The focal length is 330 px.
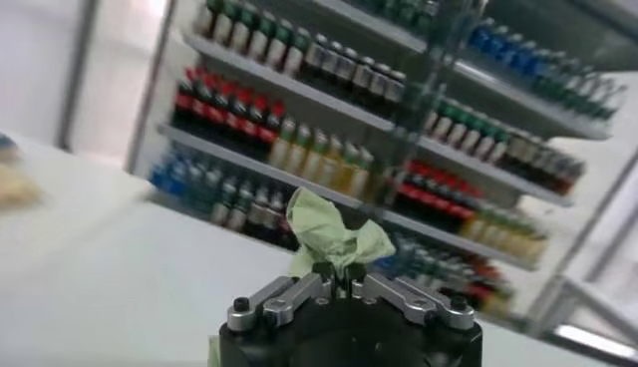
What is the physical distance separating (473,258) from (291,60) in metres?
1.328

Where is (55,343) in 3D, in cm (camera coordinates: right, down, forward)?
(-23.8, 13.9, 29.4)

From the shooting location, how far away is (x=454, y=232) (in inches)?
60.92

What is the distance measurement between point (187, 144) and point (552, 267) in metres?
1.781

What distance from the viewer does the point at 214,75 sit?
1.445 m

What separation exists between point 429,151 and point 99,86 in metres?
1.884

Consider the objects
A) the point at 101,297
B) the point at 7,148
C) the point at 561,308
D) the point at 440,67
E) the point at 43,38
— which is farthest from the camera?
the point at 43,38

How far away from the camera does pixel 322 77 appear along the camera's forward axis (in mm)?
1333

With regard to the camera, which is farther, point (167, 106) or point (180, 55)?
point (180, 55)

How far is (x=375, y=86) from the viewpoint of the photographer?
4.467 feet

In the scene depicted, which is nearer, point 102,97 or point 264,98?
point 264,98

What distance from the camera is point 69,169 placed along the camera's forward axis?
557 millimetres

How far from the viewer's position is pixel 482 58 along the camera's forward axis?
140.0 centimetres

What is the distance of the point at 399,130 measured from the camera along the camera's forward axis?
1.334 meters

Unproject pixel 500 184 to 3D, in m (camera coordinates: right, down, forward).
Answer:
(1.024, -0.022, 1.844)

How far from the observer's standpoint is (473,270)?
5.321ft

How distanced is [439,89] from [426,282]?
2.933ft

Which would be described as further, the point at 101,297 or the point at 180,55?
the point at 180,55

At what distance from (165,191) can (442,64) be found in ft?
3.992

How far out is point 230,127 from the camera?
4.357ft

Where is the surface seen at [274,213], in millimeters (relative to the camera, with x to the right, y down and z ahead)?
(-194, 108, 1432)

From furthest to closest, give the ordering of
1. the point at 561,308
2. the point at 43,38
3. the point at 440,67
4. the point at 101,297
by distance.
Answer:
the point at 43,38 → the point at 561,308 → the point at 440,67 → the point at 101,297

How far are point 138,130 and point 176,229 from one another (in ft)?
2.790
